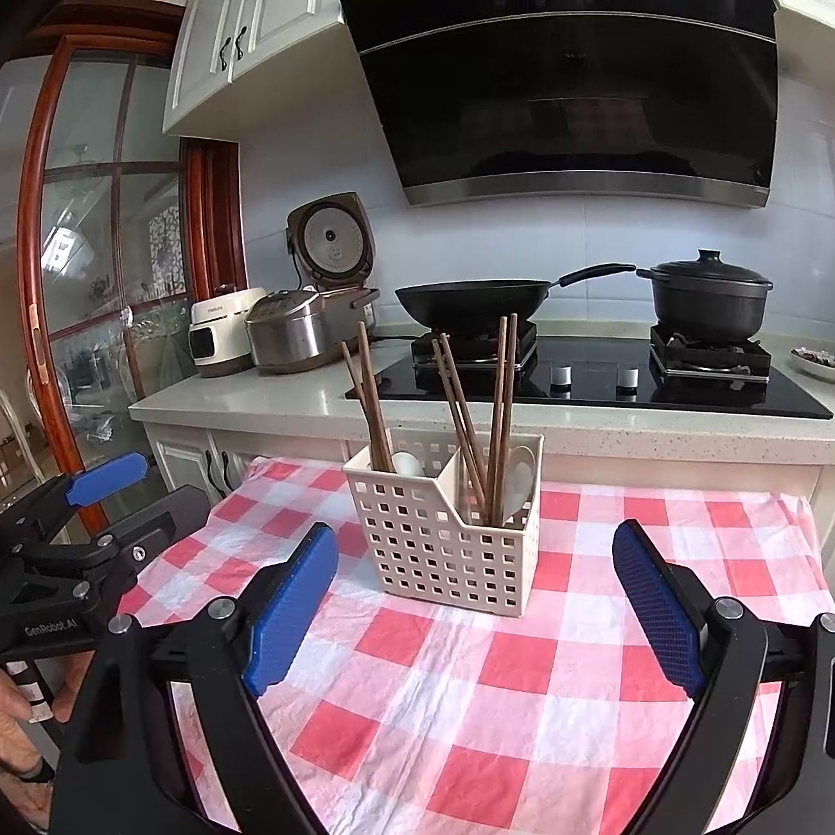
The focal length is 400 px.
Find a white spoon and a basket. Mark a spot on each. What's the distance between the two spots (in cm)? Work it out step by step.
White spoon: at (521, 467), depth ≈ 34.4 cm
Basket: at (431, 549), depth ≈ 31.9 cm
Offset in the image plane ≈ 10.1 cm
Depth offset = 34.4 - 31.9 = 2.5 cm
Total distance = √(offset in the image plane² + depth offset²) = √(10.1² + 2.5²) = 10.4 cm
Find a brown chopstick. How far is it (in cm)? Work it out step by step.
Position in the image: (467, 448)
Opposite edges: (439, 347), (486, 510)
Size in pixels = √((486 - 439)² + (510 - 347)²) = 170 px
Physical size ≈ 15.0 cm
Distance = focal length × physical size / size in pixels = 400 × 15.0 / 170 = 35.3 cm
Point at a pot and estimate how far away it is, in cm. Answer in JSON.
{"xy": [710, 300], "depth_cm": 55.0}
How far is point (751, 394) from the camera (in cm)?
52.9
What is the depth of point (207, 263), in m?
1.12
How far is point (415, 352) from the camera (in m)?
0.75
